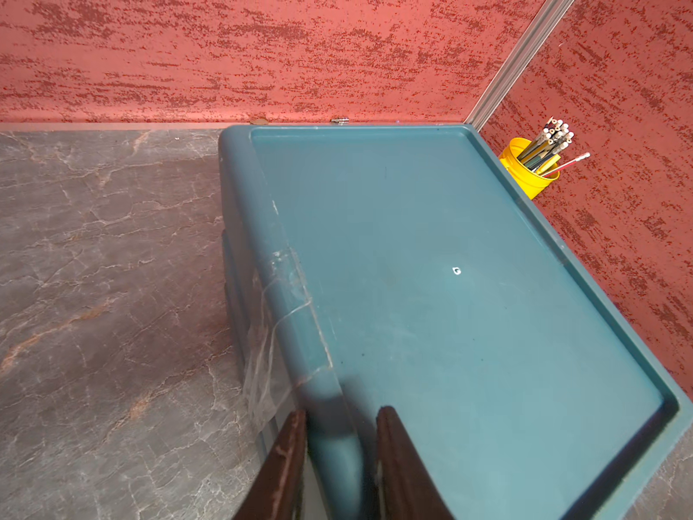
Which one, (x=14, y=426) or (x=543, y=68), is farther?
(x=543, y=68)

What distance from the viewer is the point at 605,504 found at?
0.11 metres

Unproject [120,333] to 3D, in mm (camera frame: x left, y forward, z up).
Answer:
(220, 280, -67)

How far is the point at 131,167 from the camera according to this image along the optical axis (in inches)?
14.66

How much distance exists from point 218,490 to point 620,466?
0.28 metres

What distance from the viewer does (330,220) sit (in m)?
0.14

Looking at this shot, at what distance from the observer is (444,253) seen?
0.15 metres

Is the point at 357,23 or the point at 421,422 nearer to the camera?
the point at 421,422

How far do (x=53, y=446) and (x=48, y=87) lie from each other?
1.288 ft

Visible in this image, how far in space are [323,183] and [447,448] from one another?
0.12 metres

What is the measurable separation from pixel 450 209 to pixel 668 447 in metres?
0.14

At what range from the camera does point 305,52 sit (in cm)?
45.6

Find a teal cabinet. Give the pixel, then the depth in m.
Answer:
[447,293], 0.141 m

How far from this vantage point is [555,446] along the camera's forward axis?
12.2 centimetres

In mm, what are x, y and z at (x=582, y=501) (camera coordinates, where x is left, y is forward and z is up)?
(-91, 115, -87)

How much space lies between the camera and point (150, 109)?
0.43 meters

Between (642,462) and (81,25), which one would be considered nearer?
(642,462)

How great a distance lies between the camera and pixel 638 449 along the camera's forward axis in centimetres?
13.4
